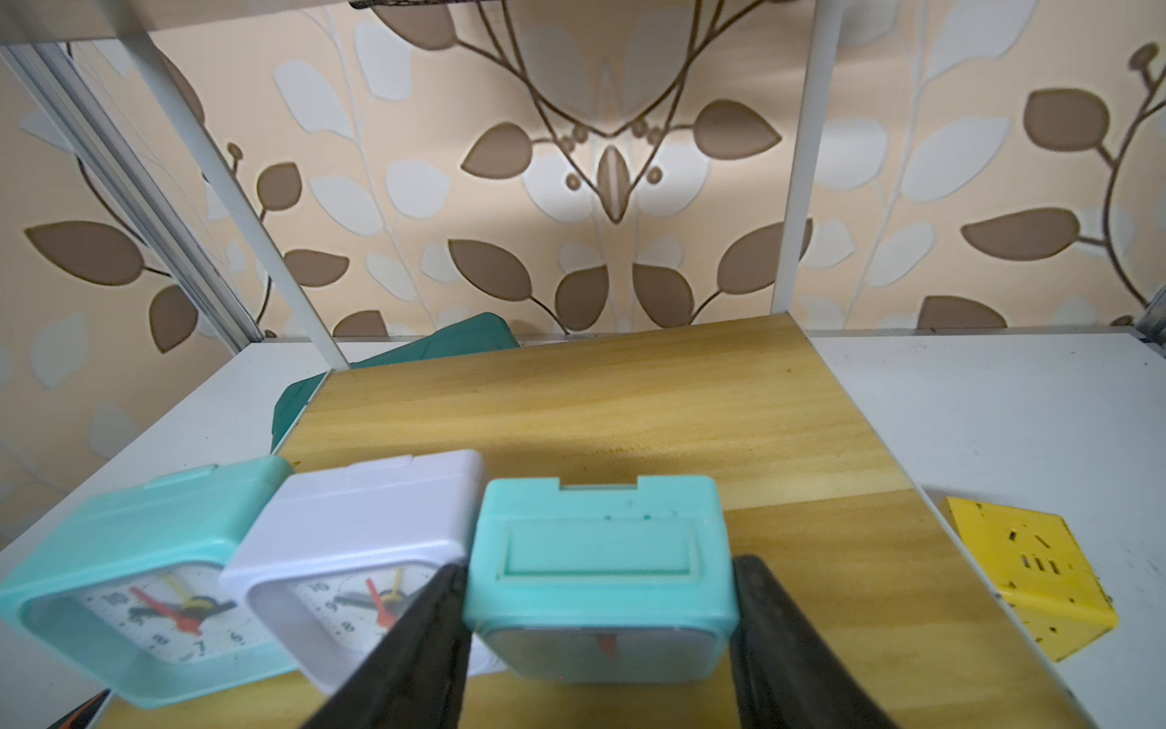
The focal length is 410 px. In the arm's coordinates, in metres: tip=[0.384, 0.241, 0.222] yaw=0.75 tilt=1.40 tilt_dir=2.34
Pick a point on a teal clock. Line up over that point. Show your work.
Teal clock: at (599, 523)
Going straight down, the gripper lands at: (595, 589)
Error right in the picture ~ 0.003 m
Error up in the picture ~ 0.007 m
Picture right, in the arm's axes = (cos(yaw), sin(yaw)) = (cos(0.75), sin(0.75)) = (0.732, 0.682)
Picture up, in the arm's axes = (-sin(yaw), cos(yaw)) = (-0.682, 0.732)
Move = error right * picture right + error up * picture up = 0.003 * (0.732, 0.682) + 0.007 * (-0.682, 0.732) = (-0.003, 0.007) m
Goal = tip + move = (0.384, 0.241) + (-0.003, 0.007) = (0.381, 0.248) m
Length of the move = sqrt((-0.003)**2 + 0.007**2) = 0.008 m
Lined up before the move (within 0.02 m)? 0.008 < 0.02, so yes
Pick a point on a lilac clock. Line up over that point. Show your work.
Lilac clock: at (371, 523)
Going straight down, the gripper lands at: (595, 589)
Error right in the picture ~ -0.055 m
Error up in the picture ~ 0.011 m
Picture right, in the arm's axes = (cos(yaw), sin(yaw)) = (cos(0.75), sin(0.75)) = (0.732, 0.682)
Picture up, in the arm's axes = (-sin(yaw), cos(yaw)) = (-0.682, 0.732)
Move = error right * picture right + error up * picture up = -0.055 * (0.732, 0.682) + 0.011 * (-0.682, 0.732) = (-0.048, -0.029) m
Goal = tip + move = (0.384, 0.241) + (-0.048, -0.029) = (0.336, 0.212) m
Length of the move = sqrt((-0.048)**2 + (-0.029)**2) = 0.056 m
Lined up before the move (within 0.02 m)? 0.056 >= 0.02, so no
